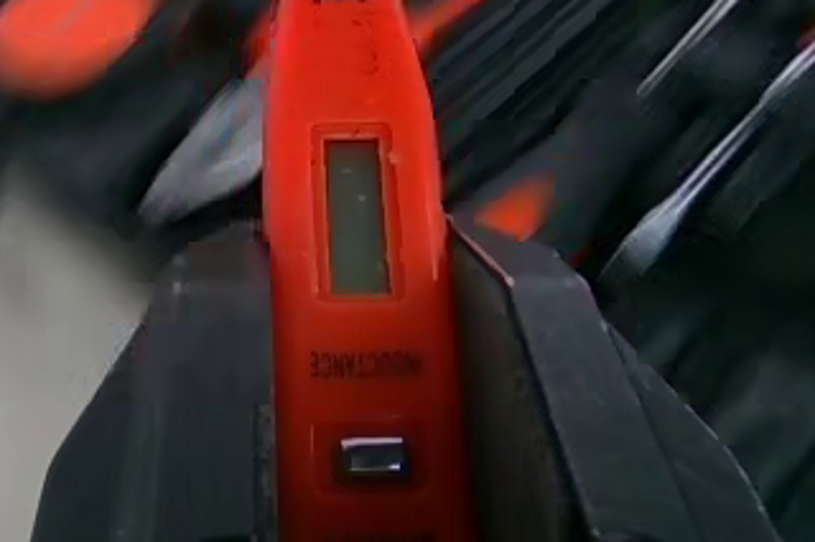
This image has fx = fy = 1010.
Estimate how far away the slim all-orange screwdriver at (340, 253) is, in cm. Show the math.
True size ~ 1.5 cm
Opposite edges: (271, 256), (447, 250)
Apparent size = sqrt((447 - 271)**2 + (256 - 250)**2) = 176 px
Depth = focal length * true size / apparent size = 1010 * 1.5 / 176 = 8.6 cm
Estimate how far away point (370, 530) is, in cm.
7.6
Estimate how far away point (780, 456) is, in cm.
16.3
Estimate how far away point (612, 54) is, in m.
0.225
